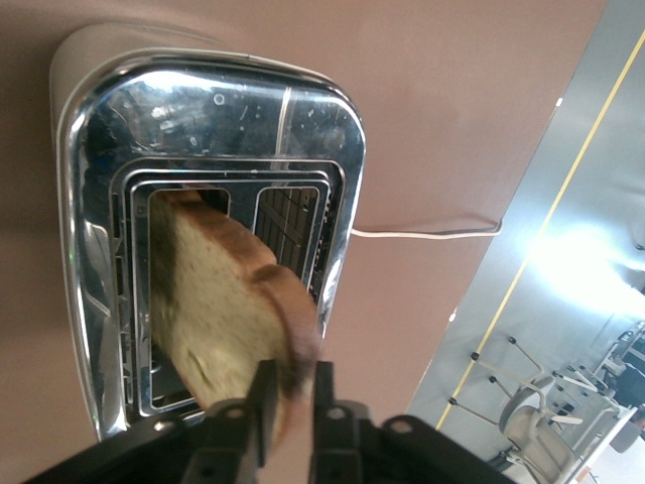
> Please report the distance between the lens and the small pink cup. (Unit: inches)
No small pink cup in view
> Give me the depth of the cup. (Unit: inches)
Not in frame
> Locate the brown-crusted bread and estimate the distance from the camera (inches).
226,307, 6.7 inches
